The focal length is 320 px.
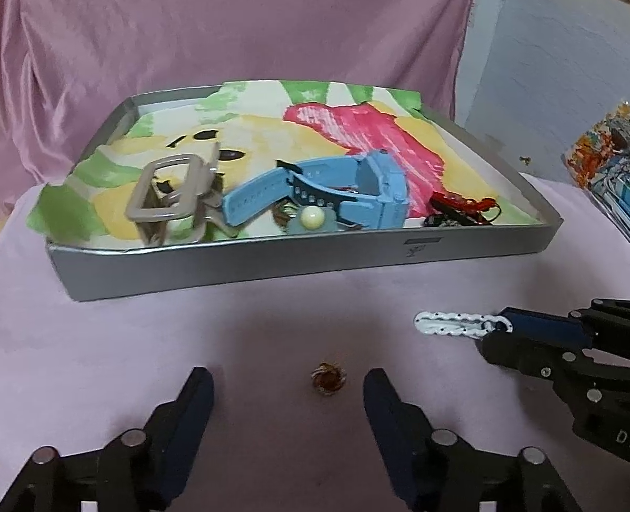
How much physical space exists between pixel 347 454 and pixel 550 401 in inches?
4.91

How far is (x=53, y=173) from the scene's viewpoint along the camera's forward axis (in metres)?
0.507

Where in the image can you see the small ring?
(328, 379)

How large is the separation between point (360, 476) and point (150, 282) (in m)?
0.122

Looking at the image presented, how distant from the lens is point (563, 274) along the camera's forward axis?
220 mm

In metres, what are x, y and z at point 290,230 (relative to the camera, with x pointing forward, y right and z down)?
(0.160, -0.012, -0.013)

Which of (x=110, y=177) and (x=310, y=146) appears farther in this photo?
(x=310, y=146)

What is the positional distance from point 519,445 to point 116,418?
0.594ft

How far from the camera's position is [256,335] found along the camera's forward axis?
136 millimetres

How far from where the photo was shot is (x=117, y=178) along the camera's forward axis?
0.638ft

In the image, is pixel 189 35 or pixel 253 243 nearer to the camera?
pixel 253 243

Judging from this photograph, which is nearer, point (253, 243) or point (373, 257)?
point (253, 243)

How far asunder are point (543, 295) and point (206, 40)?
35.68 inches

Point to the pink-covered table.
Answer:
[241,505]

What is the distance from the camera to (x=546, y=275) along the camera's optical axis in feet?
0.693

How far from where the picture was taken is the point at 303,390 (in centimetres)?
12.1

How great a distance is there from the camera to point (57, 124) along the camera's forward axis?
528 millimetres

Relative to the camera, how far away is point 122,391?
10.5 centimetres

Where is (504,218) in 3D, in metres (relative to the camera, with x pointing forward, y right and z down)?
(0.244, 0.163, -0.036)
